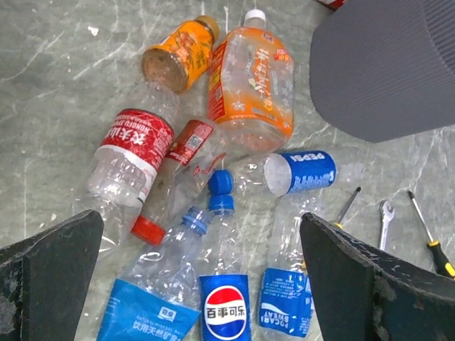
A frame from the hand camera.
1. If the picture were mirrored top-to-bottom, would the blue label at x=147, y=324 then sit nearer the bottom edge than the red cap at x=147, y=229?
no
2. Of the two sideways gaps around the blue label at x=147, y=324, is the gap to the left border the larger one?
no
3. Would a gripper entering from the left border of the photo reach the red cap at x=147, y=229 sooner than one entering from the right border?
yes
